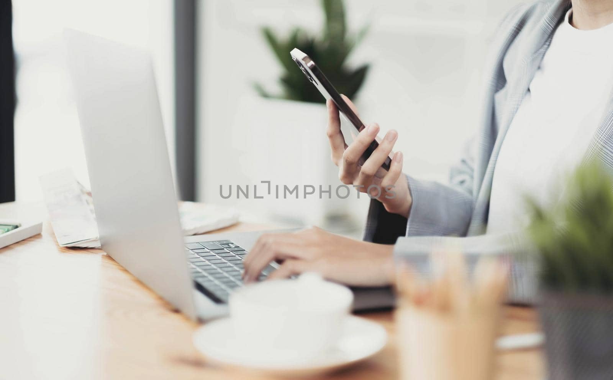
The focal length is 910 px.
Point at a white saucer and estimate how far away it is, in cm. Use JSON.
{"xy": [337, 356], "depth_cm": 66.8}
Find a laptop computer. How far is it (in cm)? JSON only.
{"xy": [153, 185], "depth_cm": 75.4}
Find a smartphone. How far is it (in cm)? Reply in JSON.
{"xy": [338, 101], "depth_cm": 91.9}
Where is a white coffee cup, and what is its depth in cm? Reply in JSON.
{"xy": [290, 316], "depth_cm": 64.2}
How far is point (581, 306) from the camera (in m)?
0.564
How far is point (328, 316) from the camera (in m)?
0.647
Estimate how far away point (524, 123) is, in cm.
113.7
